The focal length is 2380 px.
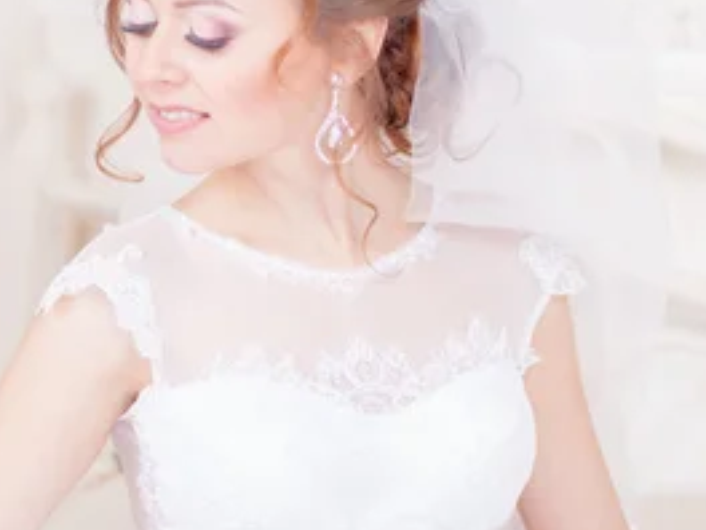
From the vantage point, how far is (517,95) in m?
1.94

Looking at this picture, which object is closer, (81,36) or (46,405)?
(46,405)

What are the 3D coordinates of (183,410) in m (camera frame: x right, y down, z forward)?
(-0.13, 0.11, 1.75)

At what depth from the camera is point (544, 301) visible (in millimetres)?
1943

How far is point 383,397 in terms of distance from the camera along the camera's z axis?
181cm

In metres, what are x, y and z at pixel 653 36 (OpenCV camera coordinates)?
(0.34, -0.26, 2.73)

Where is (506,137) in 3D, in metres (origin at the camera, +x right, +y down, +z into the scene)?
(0.12, -0.10, 1.95)

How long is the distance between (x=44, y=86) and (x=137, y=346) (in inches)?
64.7

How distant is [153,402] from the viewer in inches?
69.0

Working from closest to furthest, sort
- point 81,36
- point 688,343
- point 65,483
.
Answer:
1. point 65,483
2. point 688,343
3. point 81,36

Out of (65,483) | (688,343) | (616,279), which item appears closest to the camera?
(65,483)

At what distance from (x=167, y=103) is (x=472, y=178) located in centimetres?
32

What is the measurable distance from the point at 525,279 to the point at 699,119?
0.74 m

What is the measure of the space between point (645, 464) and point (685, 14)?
0.51 meters

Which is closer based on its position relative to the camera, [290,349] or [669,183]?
[290,349]

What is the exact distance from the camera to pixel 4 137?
3.64m

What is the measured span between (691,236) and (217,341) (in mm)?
1006

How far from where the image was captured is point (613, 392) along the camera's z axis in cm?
205

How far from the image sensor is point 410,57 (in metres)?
1.89

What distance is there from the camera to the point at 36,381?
171 cm

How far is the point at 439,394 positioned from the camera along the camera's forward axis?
1827 millimetres

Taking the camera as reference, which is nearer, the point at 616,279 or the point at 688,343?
the point at 616,279

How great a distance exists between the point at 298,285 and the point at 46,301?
0.20m
